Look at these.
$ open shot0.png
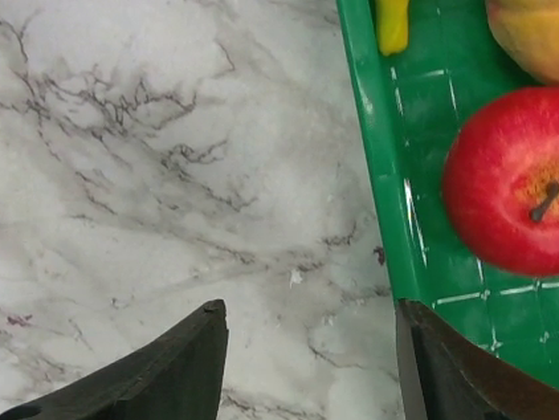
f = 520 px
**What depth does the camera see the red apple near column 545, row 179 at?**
About 7.2 inches.

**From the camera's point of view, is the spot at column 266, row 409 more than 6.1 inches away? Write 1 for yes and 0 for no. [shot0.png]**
1

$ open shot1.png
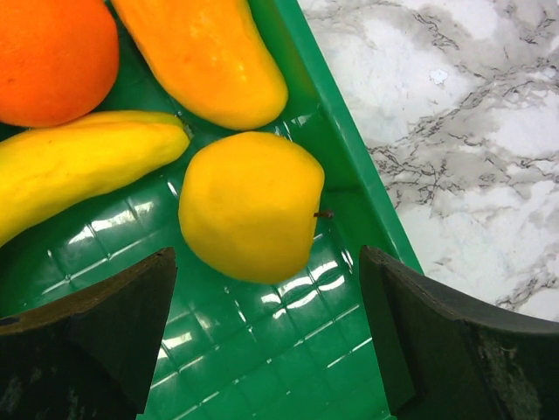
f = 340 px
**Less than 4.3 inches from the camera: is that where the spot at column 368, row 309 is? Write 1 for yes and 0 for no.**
0

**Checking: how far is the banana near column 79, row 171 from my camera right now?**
About 5.6 inches.

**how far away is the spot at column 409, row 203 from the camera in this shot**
About 9.7 inches.

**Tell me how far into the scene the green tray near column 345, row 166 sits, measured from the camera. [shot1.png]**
About 7.0 inches.

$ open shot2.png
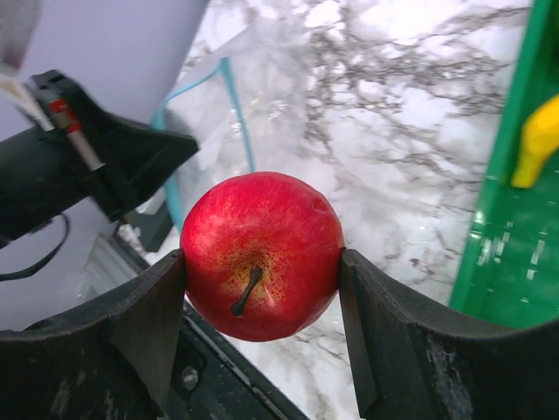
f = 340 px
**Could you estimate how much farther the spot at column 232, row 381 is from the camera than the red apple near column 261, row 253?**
About 12.7 inches.

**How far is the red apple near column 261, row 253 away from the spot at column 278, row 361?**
About 13.0 inches.

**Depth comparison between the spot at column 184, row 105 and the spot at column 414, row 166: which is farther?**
The spot at column 184, row 105.

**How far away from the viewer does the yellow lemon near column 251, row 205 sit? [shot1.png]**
About 5.8 inches.

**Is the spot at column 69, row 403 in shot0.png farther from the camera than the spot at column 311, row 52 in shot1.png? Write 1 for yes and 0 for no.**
0

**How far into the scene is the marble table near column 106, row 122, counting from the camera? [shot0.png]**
About 10.9 inches.

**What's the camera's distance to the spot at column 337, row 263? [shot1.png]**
About 9.2 inches.

